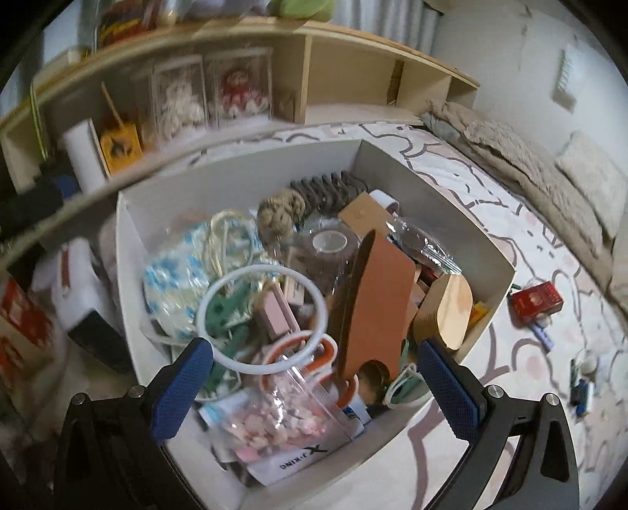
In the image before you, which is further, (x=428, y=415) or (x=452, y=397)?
(x=428, y=415)

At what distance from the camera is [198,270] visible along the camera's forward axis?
0.178 meters

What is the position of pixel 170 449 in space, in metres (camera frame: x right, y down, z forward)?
(-0.065, 0.080, 0.071)

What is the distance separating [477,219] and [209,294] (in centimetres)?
53.4

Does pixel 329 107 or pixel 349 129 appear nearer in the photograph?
pixel 349 129

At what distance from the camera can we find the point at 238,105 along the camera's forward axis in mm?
479

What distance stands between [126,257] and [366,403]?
0.203 meters

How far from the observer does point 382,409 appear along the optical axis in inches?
5.69

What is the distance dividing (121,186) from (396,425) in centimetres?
57.2

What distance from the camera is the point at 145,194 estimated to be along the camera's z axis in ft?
0.587

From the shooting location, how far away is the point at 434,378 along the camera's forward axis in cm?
8.5

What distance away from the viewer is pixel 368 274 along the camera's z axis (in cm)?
15.8

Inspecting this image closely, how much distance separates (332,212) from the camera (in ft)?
0.907

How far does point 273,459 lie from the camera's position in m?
0.111

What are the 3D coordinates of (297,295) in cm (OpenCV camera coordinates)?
(-1.3, 1.8, 17.3)

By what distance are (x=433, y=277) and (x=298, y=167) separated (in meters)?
0.200
